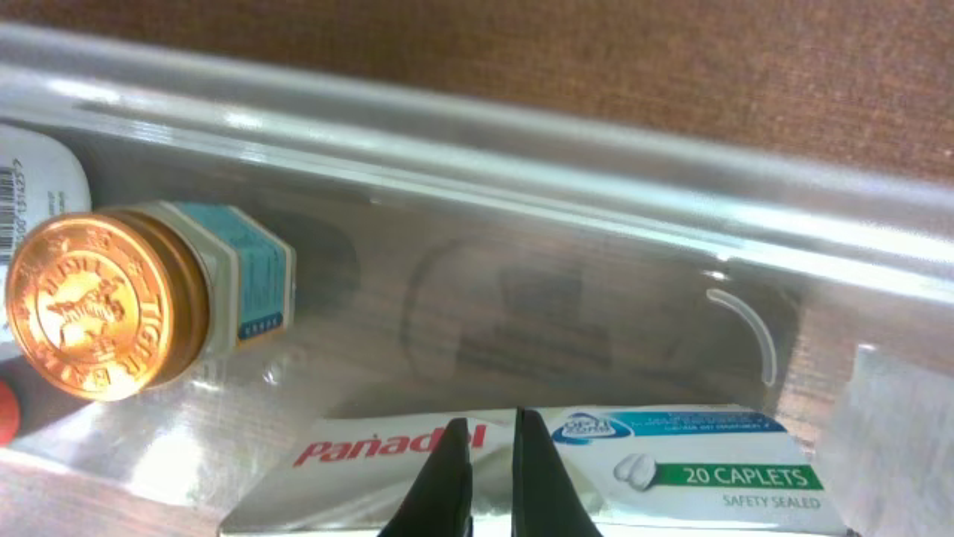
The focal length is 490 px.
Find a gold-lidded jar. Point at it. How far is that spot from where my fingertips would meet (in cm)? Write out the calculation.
Where the fingertips would meet: at (471, 444), depth ≈ 9.5 cm
Gold-lidded jar: at (108, 293), depth ≈ 9.7 cm
Ahead = object depth − fingertip depth = 9.7 − 9.5 = 0.2 cm
Right of the fingertips ≈ -7.3 cm
Down from the fingertips ≈ -3.0 cm
Straight-line distance = √(ahead² + right² + down²) = √(0.2² + (-7.3)² + (-3.0)²) = 7.9 cm
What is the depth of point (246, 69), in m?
0.146
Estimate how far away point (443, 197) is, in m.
0.142
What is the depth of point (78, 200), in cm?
14.3
